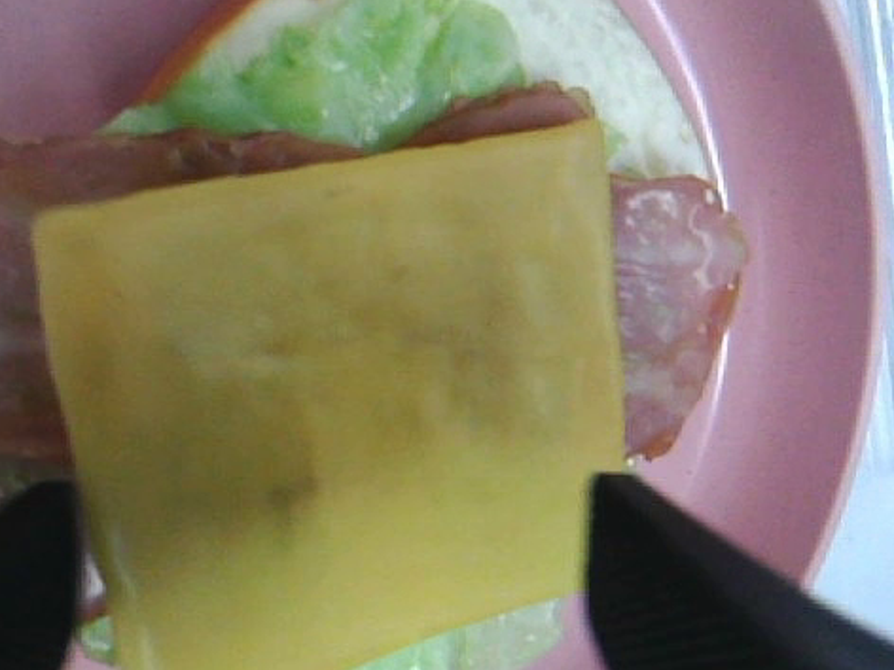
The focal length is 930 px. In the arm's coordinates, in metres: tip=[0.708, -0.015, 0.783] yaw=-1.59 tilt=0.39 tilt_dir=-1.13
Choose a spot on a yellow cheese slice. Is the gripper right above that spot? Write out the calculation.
Yellow cheese slice: pixel (334, 436)
Where the gripper would land: (307, 519)
Error right in the picture ≈ 0.004 m
Error up in the picture ≈ 0.012 m
Picture right, in the arm's axes = (cos(yaw), sin(yaw)) = (cos(-1.59), sin(-1.59)) = (-0.019, -1.000)
Picture up, in the arm's axes = (-sin(yaw), cos(yaw)) = (1.000, -0.019)
Move = error right * picture right + error up * picture up = 0.004 * (-0.019, -1.000) + 0.012 * (1.000, -0.019) = (0.012, -0.004) m
Goal = tip + move = (0.708, -0.015) + (0.012, -0.004) = (0.720, -0.019) m
Length of the move = sqrt(0.012^2 + (-0.004)^2) = 0.013 m
Lined up (within 0.02 m)? 0.013 < 0.02, so yes
